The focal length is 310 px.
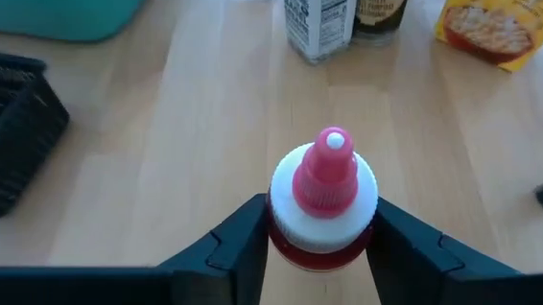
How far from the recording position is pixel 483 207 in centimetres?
19.2

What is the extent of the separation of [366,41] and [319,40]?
50mm

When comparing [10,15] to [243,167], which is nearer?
[243,167]

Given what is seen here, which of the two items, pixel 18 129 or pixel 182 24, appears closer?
pixel 18 129

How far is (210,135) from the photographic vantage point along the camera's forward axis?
0.24 m

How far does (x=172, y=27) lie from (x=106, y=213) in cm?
18.4

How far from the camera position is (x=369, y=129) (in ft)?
0.74

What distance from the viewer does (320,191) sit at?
0.213 ft

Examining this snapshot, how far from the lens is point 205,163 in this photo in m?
0.23

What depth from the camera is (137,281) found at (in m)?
0.04

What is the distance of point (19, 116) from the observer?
20.6cm

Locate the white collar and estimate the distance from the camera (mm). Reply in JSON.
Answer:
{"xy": [322, 229], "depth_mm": 71}

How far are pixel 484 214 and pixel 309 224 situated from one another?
17.5 centimetres

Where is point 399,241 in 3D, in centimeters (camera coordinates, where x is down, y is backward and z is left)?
(2.1, -7.3, -3.1)

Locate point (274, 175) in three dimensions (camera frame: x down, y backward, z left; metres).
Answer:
(0.006, -0.080, -0.001)

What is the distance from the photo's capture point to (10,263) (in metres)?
0.21

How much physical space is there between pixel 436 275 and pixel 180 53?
0.28 m

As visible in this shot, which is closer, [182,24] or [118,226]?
[118,226]
